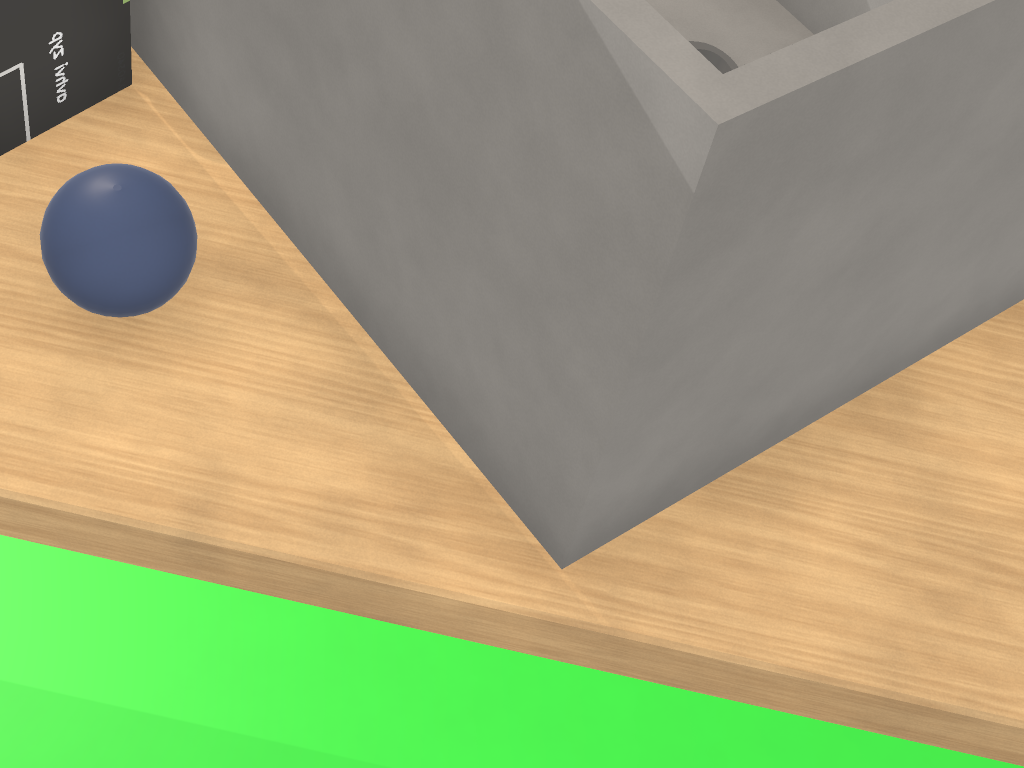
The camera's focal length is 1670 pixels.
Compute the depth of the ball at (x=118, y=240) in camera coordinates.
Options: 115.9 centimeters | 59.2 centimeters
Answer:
59.2 centimeters
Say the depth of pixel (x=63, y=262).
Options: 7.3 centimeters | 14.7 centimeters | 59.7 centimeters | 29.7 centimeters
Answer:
59.7 centimeters
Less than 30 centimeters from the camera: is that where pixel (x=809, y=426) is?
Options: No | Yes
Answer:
No
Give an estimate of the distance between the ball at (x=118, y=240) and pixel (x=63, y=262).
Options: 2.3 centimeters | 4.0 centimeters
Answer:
2.3 centimeters
